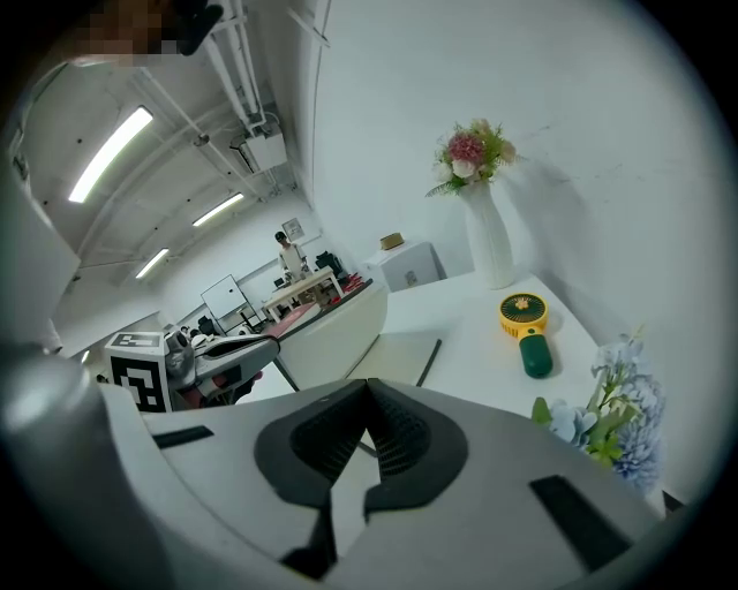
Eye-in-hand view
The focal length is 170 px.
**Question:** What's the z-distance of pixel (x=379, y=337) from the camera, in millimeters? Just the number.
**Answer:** 397

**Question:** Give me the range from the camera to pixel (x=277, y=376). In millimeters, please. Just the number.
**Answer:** 437

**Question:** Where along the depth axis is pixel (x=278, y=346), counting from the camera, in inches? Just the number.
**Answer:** 7.9

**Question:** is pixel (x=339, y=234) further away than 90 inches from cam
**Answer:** yes

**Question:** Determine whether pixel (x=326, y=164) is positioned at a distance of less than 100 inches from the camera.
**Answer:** yes

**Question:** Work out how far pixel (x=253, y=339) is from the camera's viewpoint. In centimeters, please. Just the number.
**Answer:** 20.0

